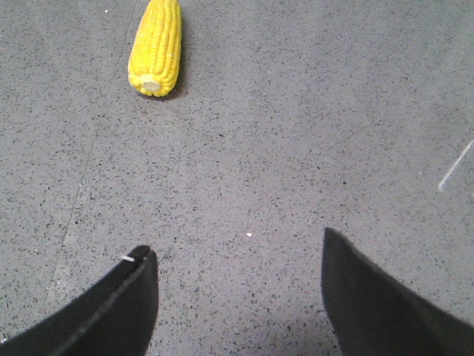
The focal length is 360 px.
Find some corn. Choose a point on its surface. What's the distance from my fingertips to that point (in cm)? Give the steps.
Where the fingertips would meet: pixel (243, 269), depth ≈ 11.7 cm
Corn: pixel (153, 61), depth ≈ 37.0 cm
Ahead = object depth - fingertip depth = 37.0 - 11.7 = 25.3 cm
Right of the fingertips ≈ -8.5 cm
Down from the fingertips ≈ -14.1 cm
Straight-line distance = √(ahead² + right² + down²) = √(25.3² + (-8.5)² + (-14.1)²) = 30.2 cm
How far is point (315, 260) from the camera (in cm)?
28.9
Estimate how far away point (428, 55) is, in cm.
45.2
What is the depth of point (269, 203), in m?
0.32
